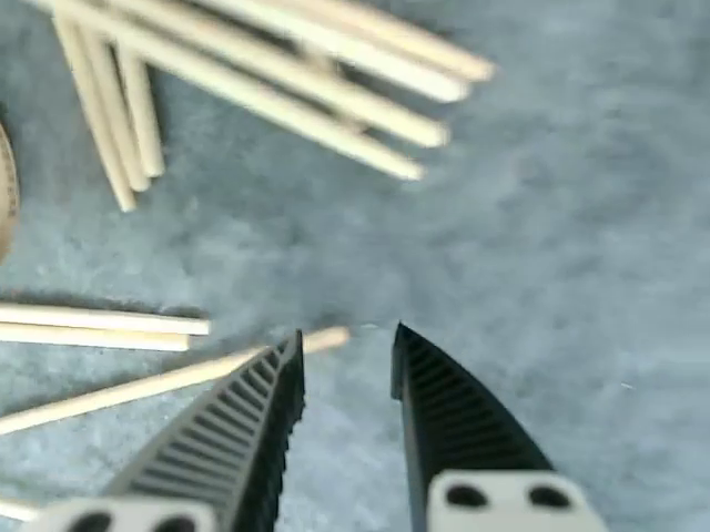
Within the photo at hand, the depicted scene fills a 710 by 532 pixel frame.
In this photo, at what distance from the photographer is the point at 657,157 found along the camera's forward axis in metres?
0.13

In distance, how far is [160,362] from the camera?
0.17m

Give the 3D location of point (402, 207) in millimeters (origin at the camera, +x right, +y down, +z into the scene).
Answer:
(14, -17, 143)

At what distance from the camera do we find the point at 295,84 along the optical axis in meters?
0.13

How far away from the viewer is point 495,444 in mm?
87

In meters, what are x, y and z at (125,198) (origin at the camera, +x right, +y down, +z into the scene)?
(-0.066, -0.020, 0.146)

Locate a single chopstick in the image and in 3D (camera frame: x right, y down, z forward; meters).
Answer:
(168, 382), at (-0.061, 0.038, 0.165)

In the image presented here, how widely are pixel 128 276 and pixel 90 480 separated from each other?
87 mm

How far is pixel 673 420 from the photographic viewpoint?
16.1cm

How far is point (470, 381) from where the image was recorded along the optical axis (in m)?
0.11

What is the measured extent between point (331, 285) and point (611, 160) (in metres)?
0.09

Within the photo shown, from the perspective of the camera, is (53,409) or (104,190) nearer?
(104,190)

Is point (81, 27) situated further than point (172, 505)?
Yes

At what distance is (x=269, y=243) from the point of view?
15.0 cm

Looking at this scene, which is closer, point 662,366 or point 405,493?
point 662,366

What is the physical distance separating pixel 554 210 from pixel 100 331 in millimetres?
145

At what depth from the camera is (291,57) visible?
0.13 meters

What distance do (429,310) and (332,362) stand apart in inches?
1.43
